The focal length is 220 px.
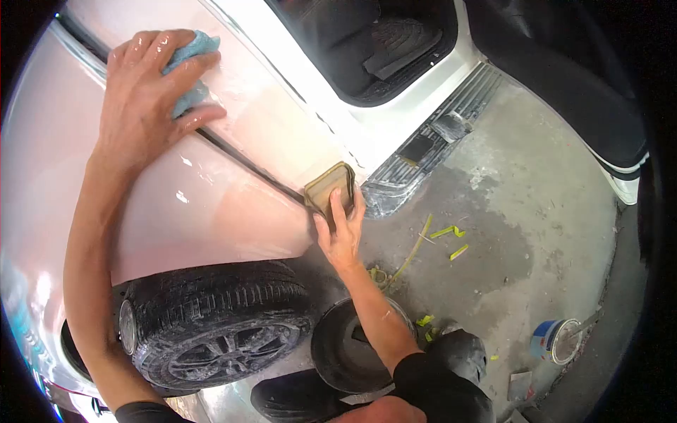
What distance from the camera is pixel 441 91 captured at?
525 millimetres

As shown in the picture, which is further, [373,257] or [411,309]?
[373,257]

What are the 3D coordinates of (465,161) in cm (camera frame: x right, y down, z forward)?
(70.1, -25.6, 87.7)

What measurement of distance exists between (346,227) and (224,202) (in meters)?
0.207

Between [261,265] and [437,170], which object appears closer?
[261,265]

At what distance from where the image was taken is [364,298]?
399mm

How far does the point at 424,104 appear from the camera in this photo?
519mm

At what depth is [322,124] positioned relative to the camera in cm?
30.1

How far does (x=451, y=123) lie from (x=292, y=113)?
23.42 inches

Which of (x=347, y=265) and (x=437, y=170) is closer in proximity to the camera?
(x=347, y=265)

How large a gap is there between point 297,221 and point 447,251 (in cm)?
69.0

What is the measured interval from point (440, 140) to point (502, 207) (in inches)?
18.98

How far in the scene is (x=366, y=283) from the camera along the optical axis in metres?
0.407

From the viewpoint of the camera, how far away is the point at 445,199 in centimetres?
88.0

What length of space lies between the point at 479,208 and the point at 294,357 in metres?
1.088

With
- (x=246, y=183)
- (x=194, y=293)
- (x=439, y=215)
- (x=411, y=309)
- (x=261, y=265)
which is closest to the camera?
(x=246, y=183)

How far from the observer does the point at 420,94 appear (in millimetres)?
517

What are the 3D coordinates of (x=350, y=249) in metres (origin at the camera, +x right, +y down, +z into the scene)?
(0.051, 0.066, 0.397)

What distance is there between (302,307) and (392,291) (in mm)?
405

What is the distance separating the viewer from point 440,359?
27.1cm

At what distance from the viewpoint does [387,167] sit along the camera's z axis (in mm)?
638

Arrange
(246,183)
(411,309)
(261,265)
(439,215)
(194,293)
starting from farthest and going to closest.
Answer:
(439,215)
(411,309)
(261,265)
(194,293)
(246,183)

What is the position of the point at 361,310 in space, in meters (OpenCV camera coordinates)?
(0.078, 0.194, 0.401)
